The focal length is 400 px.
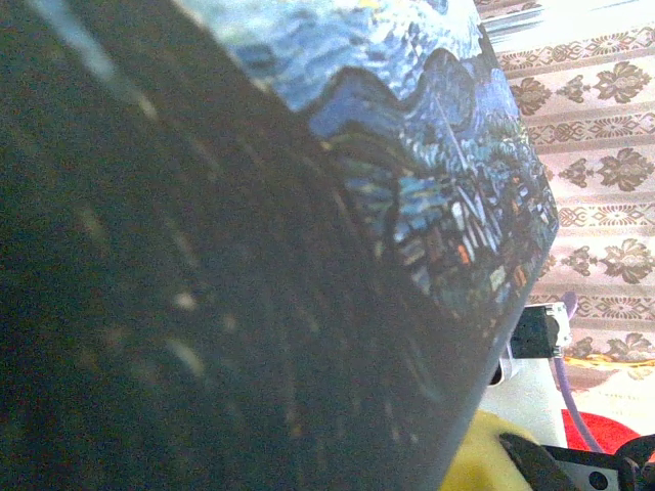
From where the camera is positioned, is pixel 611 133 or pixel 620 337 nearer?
pixel 620 337

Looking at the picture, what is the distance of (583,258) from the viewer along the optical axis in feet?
2.009

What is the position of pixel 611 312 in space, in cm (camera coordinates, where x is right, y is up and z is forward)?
(41.6, -9.9, 58.5)

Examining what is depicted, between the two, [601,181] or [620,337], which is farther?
[601,181]

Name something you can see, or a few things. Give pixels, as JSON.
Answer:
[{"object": "tin", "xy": [307, 235]}]

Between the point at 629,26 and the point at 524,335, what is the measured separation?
704 millimetres

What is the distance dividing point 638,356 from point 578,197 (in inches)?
9.73

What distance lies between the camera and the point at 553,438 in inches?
6.53

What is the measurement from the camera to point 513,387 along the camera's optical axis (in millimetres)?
174

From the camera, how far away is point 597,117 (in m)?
0.630

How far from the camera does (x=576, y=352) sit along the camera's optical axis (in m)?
0.595

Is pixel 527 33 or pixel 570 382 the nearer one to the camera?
pixel 570 382

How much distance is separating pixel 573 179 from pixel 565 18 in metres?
0.263

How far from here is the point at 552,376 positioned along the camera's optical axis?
0.172m

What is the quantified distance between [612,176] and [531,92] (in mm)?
192

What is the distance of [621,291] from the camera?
1.918 ft

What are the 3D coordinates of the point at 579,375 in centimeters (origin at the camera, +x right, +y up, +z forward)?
(37.0, -19.3, 58.6)

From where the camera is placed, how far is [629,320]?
0.574 metres
